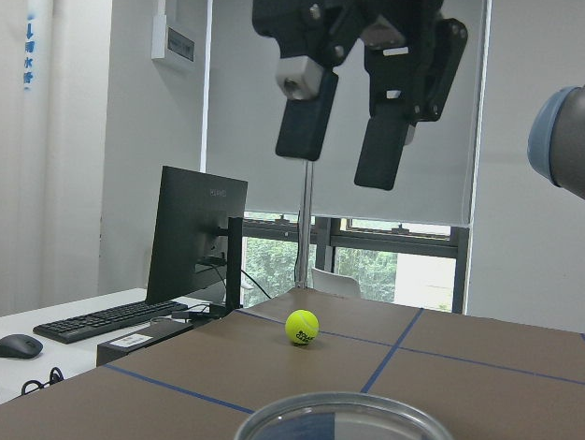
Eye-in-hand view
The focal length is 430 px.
Which is nearer to the camera, would you say: pixel <40, 24> or pixel <60, 320>?
pixel <60, 320>

Estimate the camera's range to pixel <552, 242>. Use meters.
2.10 meters

Distance of pixel <4, 114> from the lens? Use meters.
2.16 meters

I want to know how far pixel <499, 139> is from the camera. Use meters.
2.20 meters

For the log: distance between pixel <112, 262> and pixel <469, 212>? Use meters.
1.91 meters

what depth is pixel <469, 212> at
Use meters.
2.35 meters

What's the as-the-crow-flies distance from pixel <4, 114> to pixel <499, 139>? Use meters.
2.49 meters

